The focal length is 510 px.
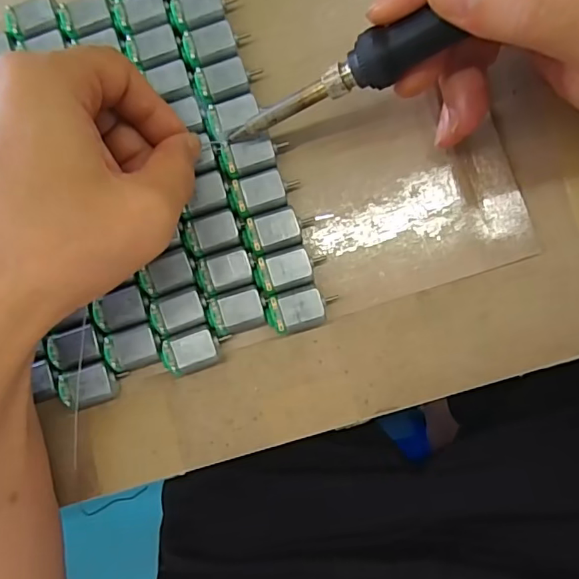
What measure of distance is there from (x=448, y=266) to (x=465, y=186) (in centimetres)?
3.9

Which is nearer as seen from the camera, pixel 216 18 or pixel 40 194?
pixel 40 194

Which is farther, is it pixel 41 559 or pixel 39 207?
pixel 41 559

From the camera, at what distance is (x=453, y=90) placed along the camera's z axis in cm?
21.9

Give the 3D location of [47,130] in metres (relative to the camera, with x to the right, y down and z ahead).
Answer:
(-0.078, -0.051, 0.160)

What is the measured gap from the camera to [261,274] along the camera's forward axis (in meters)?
0.240

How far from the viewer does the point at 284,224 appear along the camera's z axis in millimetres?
242

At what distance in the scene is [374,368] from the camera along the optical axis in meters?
0.252

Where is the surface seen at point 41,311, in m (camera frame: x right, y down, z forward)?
(-0.084, 0.007, 0.169)

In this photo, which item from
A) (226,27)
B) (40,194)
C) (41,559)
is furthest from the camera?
(226,27)

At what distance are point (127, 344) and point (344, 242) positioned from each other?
0.381 ft

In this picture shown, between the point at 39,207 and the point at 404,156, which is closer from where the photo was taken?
the point at 39,207

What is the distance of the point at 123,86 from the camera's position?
0.201 meters

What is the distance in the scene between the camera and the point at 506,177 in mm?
253

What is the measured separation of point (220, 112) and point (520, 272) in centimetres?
16.1

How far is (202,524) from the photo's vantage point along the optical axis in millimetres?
405

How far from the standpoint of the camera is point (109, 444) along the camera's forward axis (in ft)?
0.838

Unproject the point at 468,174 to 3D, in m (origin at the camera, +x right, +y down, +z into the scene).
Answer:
(0.086, -0.055, 0.254)

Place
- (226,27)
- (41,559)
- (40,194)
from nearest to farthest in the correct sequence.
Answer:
(40,194) < (41,559) < (226,27)

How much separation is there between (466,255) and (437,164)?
4.6 cm

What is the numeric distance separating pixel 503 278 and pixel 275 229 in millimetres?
110

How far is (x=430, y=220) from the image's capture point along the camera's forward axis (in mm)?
253
